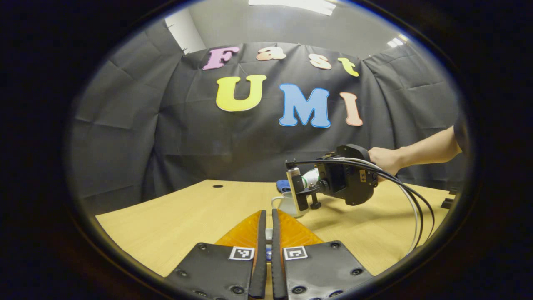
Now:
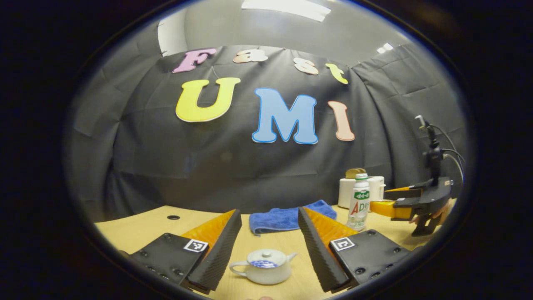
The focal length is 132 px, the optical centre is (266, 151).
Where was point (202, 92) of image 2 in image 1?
[236, 87]
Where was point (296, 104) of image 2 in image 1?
[313, 96]
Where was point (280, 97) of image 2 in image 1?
[299, 91]
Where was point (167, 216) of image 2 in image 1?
[212, 186]
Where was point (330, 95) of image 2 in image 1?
[342, 87]
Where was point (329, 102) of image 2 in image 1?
[340, 93]
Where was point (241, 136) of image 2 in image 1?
[270, 121]
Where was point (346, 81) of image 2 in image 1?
[357, 74]
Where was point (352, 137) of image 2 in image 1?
[360, 123]
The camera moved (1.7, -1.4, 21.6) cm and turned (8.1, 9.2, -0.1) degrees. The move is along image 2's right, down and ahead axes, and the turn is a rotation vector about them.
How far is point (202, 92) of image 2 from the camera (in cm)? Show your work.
In image 1: (236, 87)
Lens distortion: too large to triangulate
Depth ≈ 61.4 cm
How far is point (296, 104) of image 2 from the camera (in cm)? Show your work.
In image 1: (313, 96)
Lens distortion: too large to triangulate
Depth ≈ 70.7 cm
